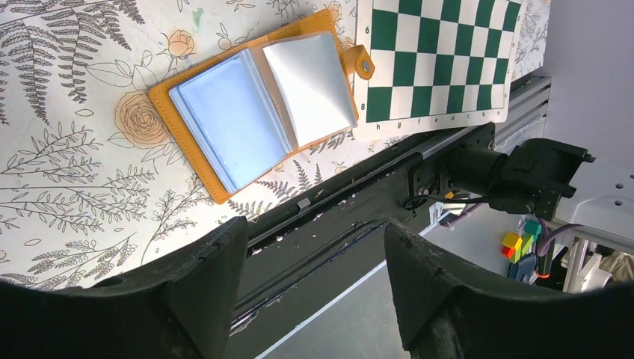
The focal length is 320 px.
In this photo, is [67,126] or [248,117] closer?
[67,126]

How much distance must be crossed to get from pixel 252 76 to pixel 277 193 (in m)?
0.109

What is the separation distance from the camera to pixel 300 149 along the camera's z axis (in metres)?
0.302

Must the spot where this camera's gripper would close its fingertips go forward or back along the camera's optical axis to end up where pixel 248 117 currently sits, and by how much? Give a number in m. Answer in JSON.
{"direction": "forward", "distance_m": 0.107}

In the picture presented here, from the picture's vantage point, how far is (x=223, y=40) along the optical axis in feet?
0.790

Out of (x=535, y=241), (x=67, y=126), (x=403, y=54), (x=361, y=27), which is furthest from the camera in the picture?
(x=535, y=241)

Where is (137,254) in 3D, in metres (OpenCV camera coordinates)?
(-0.139, 0.055, 0.245)

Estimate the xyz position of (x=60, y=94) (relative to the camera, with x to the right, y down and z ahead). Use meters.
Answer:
(-0.157, -0.054, 0.193)

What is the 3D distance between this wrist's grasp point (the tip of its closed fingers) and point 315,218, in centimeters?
19.5

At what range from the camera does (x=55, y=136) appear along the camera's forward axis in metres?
0.197

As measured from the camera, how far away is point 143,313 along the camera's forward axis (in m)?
0.061

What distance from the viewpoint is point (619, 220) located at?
32.3 centimetres

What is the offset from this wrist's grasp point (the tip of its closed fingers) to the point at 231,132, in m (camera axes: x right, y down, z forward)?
(-0.066, -0.058, 0.102)

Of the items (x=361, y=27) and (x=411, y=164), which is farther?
(x=411, y=164)

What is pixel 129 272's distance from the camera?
8.3 centimetres

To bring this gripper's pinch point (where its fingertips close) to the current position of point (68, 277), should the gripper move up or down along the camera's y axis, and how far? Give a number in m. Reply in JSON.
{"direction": "down", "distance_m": 0.047}

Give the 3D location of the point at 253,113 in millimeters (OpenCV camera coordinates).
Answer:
(-52, -56, 258)

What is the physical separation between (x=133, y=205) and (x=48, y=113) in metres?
0.077

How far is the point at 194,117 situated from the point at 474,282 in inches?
8.46

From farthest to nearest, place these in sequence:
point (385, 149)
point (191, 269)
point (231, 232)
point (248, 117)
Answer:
point (385, 149), point (248, 117), point (231, 232), point (191, 269)

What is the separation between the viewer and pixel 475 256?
613 mm

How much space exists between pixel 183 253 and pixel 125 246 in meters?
0.178

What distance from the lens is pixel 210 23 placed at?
9.14 inches

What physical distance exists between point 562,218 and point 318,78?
12.42 inches

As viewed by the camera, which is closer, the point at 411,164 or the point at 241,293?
the point at 241,293

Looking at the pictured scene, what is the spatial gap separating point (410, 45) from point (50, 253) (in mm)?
374

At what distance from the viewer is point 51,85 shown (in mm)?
190
